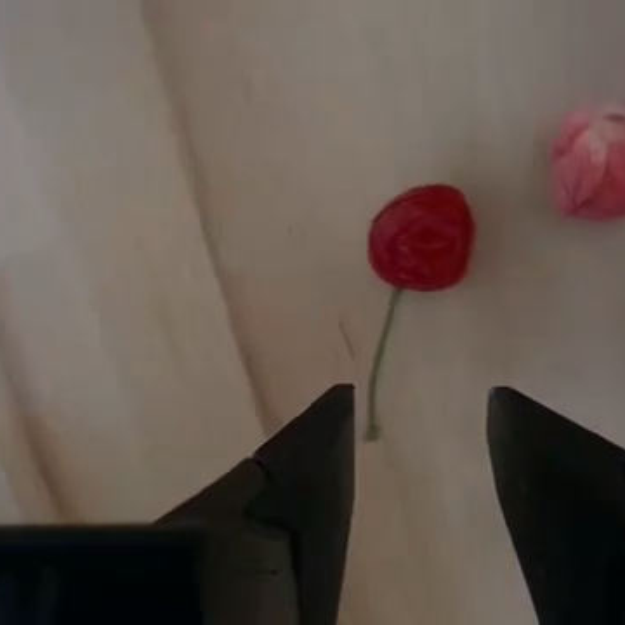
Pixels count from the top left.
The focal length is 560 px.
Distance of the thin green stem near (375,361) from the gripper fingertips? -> 44 mm.
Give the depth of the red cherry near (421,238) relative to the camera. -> 129 mm.
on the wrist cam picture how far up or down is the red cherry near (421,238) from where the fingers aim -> Up: 28 mm.
